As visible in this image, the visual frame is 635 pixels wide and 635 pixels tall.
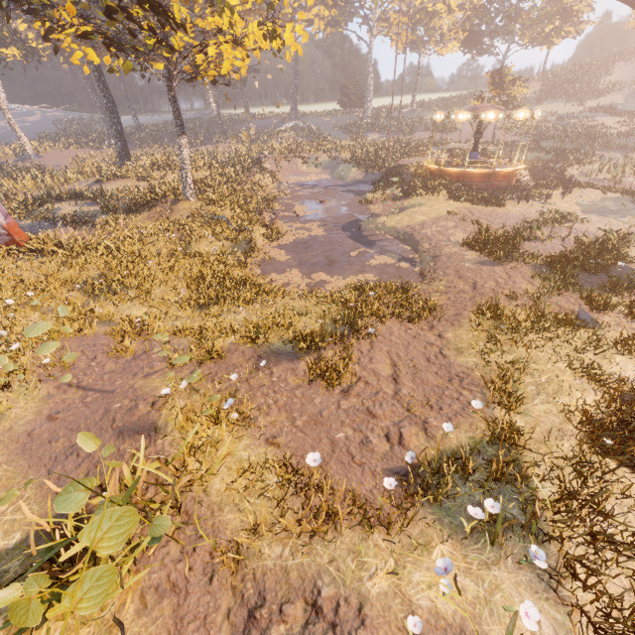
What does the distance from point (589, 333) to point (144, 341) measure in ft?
42.0

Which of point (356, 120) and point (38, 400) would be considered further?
point (356, 120)

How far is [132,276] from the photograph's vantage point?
1245 cm

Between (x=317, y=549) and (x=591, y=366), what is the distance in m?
7.47

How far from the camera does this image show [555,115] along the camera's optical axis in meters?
44.7

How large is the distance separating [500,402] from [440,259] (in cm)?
876

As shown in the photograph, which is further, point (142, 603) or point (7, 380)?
point (7, 380)

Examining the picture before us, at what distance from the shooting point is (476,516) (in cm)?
443

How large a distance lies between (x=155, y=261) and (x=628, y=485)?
15.6m

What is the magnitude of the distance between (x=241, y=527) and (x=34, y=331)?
17.5 feet

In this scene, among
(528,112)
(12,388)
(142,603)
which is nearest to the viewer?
(142,603)

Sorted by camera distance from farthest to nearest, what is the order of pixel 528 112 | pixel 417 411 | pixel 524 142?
pixel 524 142, pixel 528 112, pixel 417 411

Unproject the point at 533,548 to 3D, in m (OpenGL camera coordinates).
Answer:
(2.76, -2.95, -4.06)

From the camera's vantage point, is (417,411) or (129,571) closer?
(129,571)

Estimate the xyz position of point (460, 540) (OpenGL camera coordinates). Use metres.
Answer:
(2.01, -3.12, -4.45)

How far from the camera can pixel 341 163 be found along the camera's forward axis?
3394 centimetres

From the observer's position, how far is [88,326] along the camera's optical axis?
9.82m

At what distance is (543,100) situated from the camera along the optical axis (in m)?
48.6

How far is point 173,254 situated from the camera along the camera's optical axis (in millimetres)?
15016

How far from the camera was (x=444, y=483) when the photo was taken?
17.1 ft

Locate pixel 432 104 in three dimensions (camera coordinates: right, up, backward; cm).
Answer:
(2114, 3926, -5856)

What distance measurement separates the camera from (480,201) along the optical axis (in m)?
21.3

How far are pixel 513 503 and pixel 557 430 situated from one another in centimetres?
199
